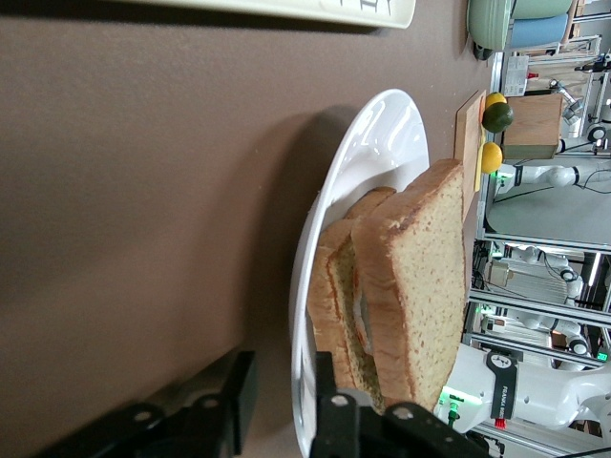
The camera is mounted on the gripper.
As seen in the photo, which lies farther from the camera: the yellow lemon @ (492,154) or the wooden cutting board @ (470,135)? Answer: the yellow lemon
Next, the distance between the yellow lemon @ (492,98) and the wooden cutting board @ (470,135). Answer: around 0.277m
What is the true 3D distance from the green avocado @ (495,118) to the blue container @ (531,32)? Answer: around 0.221m
